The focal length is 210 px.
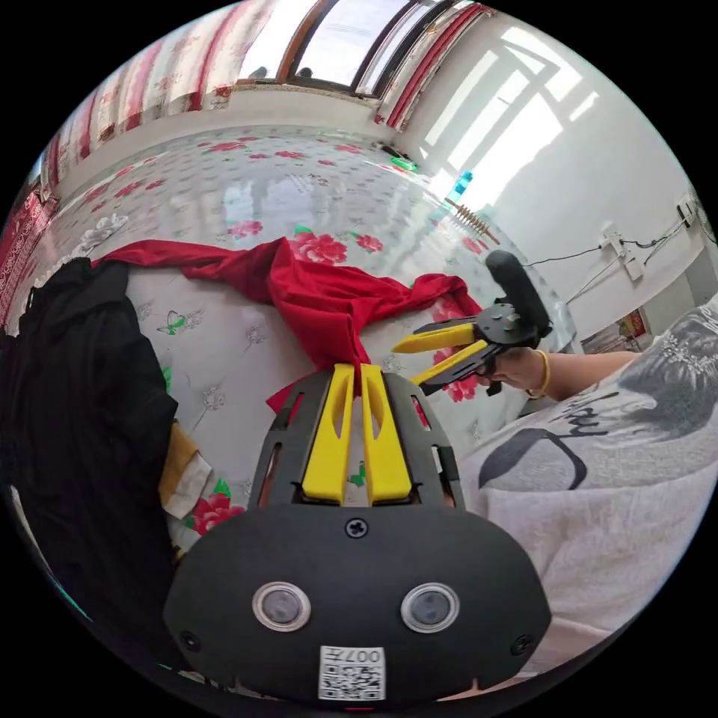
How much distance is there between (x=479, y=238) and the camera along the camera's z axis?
1094mm

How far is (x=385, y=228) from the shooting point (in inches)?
27.37

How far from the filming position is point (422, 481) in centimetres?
6.4

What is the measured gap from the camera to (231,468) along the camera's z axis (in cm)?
27.3

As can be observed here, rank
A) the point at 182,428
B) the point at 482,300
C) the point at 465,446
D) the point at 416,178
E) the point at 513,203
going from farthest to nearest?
the point at 416,178
the point at 513,203
the point at 482,300
the point at 465,446
the point at 182,428

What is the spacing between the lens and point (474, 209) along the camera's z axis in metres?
1.30

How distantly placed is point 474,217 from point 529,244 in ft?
1.67

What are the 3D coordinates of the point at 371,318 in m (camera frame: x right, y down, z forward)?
(0.021, -0.105, 0.475)

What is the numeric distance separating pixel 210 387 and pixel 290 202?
0.67 meters

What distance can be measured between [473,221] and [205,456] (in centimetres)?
174.3

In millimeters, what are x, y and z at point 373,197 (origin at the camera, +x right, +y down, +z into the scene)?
(53, -768, 792)

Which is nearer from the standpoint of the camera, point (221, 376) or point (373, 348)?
point (221, 376)

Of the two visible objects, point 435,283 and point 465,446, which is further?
point 435,283

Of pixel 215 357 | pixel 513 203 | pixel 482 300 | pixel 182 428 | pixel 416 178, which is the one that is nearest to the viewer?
pixel 182 428

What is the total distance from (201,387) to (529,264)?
196.1cm

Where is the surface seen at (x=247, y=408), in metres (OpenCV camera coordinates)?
(-0.194, 0.074, 0.319)

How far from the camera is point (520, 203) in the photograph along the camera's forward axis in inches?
39.58

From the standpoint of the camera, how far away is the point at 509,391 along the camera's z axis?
0.58 metres

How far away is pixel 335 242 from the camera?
1.844 feet

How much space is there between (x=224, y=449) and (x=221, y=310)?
26.9 cm

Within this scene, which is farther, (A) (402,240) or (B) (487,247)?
(B) (487,247)

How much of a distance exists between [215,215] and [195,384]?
21.55 inches

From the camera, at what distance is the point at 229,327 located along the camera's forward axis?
1.177 ft
